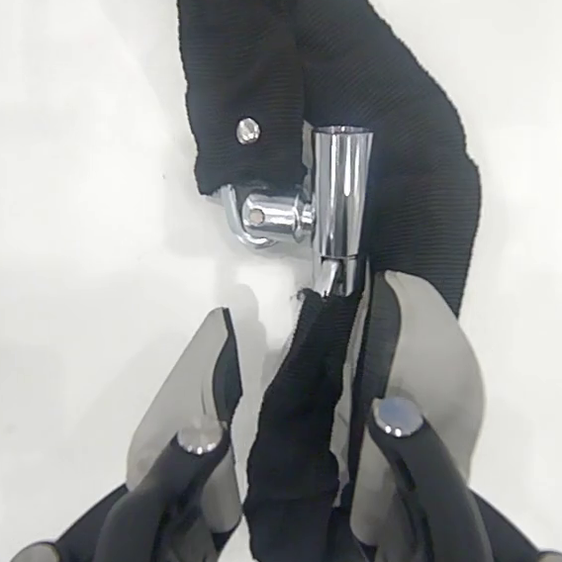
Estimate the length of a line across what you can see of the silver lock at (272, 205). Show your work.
Real size ≈ 4.2 cm
Edge pixels: (223, 201), (363, 213)
Size in pixels = √((363 − 223)² + (213 − 201)²) = 141 px
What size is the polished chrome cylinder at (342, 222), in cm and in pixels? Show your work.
Real size ≈ 4.5 cm
Edge pixels: (342, 126), (342, 294)
Size in pixels = 294 − 126 = 168 px
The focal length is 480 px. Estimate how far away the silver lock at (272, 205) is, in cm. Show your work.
Distance from the camera = focal length × real size ÷ size in pixels = 480 × 4.2 ÷ 141 = 14.3 cm
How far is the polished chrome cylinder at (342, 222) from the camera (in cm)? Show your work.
Distance from the camera = focal length × real size ÷ size in pixels = 480 × 4.5 ÷ 168 = 12.9 cm
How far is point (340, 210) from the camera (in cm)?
13.1
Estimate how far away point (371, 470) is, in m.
0.086
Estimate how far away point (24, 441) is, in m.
0.167
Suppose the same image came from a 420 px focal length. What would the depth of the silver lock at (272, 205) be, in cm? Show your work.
Distance from the camera = focal length × real size ÷ size in pixels = 420 × 4.2 ÷ 141 = 12.5 cm
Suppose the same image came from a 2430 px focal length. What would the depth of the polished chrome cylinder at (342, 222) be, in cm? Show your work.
Distance from the camera = focal length × real size ÷ size in pixels = 2430 × 4.5 ÷ 168 = 65.1 cm
